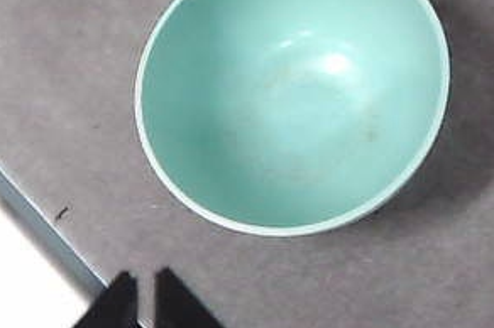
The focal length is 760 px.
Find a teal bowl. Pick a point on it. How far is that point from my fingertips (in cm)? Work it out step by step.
Where the fingertips would meet: at (148, 295), depth ≈ 12.3 cm
Teal bowl: at (291, 80), depth ≈ 34.2 cm
Ahead = object depth - fingertip depth = 34.2 - 12.3 = 21.9 cm
Right of the fingertips ≈ 6.6 cm
Down from the fingertips ≈ -4.4 cm
Straight-line distance = √(ahead² + right² + down²) = √(21.9² + 6.6² + (-4.4)²) = 23.3 cm
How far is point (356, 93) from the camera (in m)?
0.33
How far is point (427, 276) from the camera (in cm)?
29.8
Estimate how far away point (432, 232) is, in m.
0.30
